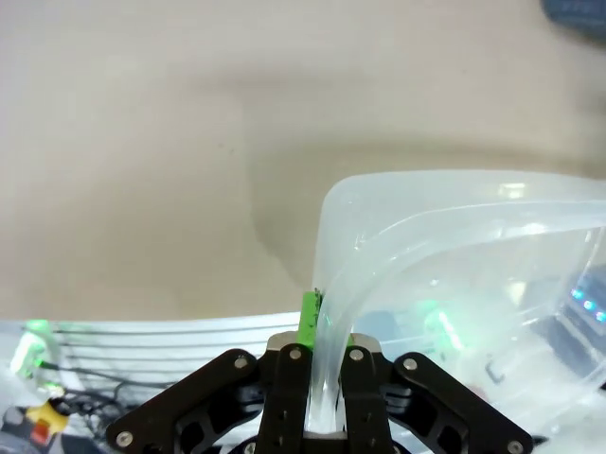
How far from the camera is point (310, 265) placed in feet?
0.94

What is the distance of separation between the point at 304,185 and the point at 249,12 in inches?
5.13

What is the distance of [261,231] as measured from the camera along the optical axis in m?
0.27

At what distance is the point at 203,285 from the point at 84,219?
115 millimetres

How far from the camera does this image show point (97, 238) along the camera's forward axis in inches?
9.77

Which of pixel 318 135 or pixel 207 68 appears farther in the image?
pixel 318 135

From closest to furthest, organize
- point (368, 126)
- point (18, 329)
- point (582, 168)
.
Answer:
point (368, 126)
point (582, 168)
point (18, 329)

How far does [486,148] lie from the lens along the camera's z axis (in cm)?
25.7

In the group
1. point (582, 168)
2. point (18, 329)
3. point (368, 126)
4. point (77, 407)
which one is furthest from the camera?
point (77, 407)

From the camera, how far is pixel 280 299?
299 mm

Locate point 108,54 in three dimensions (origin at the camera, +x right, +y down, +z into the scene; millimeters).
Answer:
(-133, -121, 186)

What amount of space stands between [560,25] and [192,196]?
0.36 m

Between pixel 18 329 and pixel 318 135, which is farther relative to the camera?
pixel 18 329

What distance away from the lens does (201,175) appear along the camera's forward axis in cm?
23.8

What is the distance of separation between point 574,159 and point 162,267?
415 mm

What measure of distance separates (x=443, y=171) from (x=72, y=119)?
0.953ft

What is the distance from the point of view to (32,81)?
18.1 cm

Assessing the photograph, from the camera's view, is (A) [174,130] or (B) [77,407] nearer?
(A) [174,130]

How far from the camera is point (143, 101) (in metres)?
0.21

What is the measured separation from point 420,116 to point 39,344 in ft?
2.07

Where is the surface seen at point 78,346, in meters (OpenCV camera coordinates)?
(-0.379, 0.193, 0.469)

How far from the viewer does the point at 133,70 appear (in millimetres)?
195

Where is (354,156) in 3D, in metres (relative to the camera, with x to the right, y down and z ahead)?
(0.038, -0.056, 0.247)
